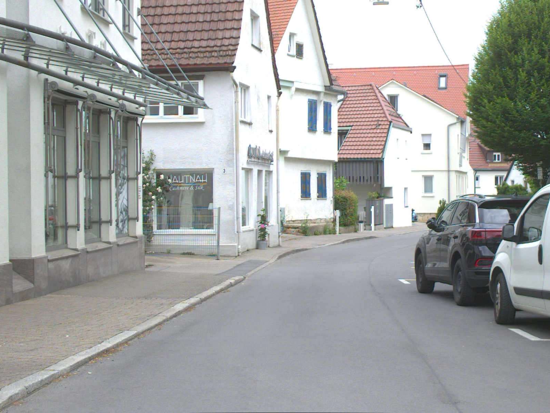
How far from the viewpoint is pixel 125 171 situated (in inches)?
877

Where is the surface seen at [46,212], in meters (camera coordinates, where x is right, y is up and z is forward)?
(-3.33, -0.08, 17.20)

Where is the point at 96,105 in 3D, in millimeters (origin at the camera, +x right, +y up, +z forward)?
(-3066, 1721, 20192)

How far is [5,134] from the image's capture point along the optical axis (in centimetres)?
1535

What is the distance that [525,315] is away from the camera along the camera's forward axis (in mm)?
13650

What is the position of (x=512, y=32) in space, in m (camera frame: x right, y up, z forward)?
(9.25, 6.75, 45.89)

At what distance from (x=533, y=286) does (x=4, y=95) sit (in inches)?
283

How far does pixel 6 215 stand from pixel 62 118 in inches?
168

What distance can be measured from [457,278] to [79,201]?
6.45 meters

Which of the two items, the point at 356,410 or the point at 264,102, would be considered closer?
the point at 356,410

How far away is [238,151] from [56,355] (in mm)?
20114

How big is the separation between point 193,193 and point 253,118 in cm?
289

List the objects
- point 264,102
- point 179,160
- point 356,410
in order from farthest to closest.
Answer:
point 264,102, point 179,160, point 356,410

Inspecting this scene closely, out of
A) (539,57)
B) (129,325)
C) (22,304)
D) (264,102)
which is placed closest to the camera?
(129,325)

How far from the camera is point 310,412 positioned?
26.7ft

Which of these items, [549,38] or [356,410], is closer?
[356,410]

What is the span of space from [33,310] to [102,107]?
19.0 ft

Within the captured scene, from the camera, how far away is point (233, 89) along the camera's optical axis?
30941mm

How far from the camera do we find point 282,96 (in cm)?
3751

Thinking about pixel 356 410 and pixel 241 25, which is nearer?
pixel 356 410

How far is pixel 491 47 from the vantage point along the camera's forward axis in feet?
156

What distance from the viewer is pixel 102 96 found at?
20.4m

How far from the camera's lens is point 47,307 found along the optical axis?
51.5 feet
